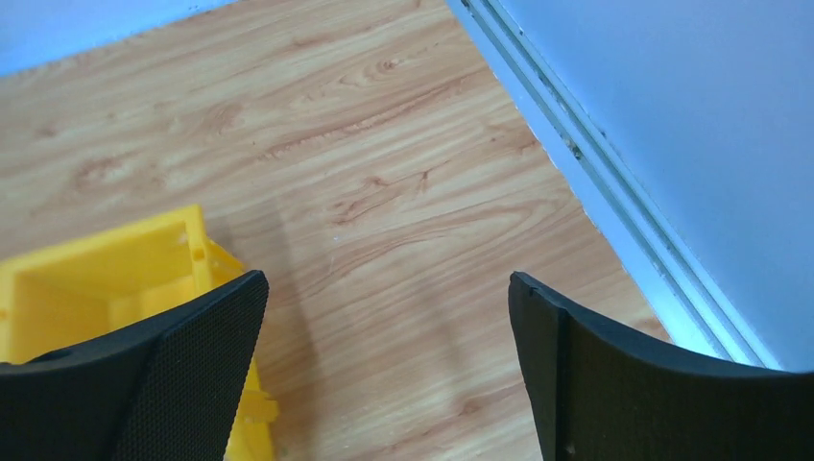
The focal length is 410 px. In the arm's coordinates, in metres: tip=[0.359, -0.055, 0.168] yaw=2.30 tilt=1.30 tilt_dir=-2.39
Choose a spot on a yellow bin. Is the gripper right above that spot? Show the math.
Yellow bin: pixel (83, 287)
Going straight down, the gripper lands at: (409, 348)
Error right in the picture ≈ -0.212 m
Error up in the picture ≈ 0.031 m
Picture right, in the arm's axes = (cos(yaw), sin(yaw)) = (cos(2.30), sin(2.30)) = (-0.666, 0.746)
Picture up, in the arm's axes = (-sin(yaw), cos(yaw)) = (-0.746, -0.666)
Move = error right * picture right + error up * picture up = -0.212 * (-0.666, 0.746) + 0.031 * (-0.746, -0.666) = (0.118, -0.179) m
Target = tip + move = (0.359, -0.055) + (0.118, -0.179) = (0.477, -0.234) m
Distance to move = sqrt(0.118^2 + (-0.179)^2) = 0.214 m
Lined up (within 0.02 m)? 0.214 >= 0.02, so no
